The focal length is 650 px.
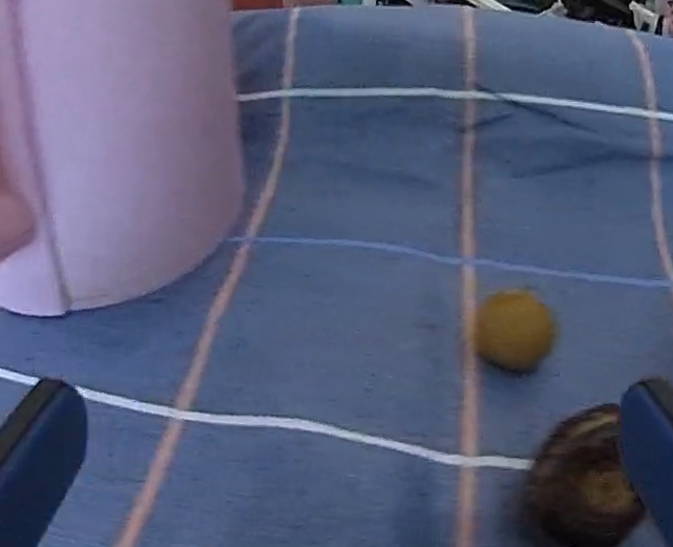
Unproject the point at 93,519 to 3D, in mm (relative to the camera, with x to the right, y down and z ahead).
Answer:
(-67, 70, 162)

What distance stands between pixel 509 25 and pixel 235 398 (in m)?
0.224

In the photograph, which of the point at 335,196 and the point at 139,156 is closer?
the point at 139,156

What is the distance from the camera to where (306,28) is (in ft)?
1.011

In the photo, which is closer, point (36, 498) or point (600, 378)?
point (36, 498)

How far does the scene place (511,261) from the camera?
252 millimetres

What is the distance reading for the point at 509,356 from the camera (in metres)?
0.202

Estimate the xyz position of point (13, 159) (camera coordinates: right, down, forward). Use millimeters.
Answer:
(-102, -34, 181)

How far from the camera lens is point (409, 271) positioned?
0.813 feet

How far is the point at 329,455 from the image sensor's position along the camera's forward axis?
18.4 cm

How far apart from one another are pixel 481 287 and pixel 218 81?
0.127 metres

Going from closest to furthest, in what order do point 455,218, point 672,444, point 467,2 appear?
point 672,444 < point 455,218 < point 467,2

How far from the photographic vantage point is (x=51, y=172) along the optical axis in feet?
0.627

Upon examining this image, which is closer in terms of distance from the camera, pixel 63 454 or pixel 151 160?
pixel 63 454

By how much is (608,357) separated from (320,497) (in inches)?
4.51

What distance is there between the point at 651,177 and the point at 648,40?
82 mm

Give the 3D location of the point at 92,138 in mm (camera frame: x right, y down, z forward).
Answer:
(-78, -42, 191)

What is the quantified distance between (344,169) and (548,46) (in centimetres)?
11.8

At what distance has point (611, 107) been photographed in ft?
0.916

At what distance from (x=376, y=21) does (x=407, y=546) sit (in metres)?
0.245

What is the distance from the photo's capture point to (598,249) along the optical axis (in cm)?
25.8

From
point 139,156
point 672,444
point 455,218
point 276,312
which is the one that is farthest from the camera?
point 455,218

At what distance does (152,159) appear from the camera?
0.212 metres
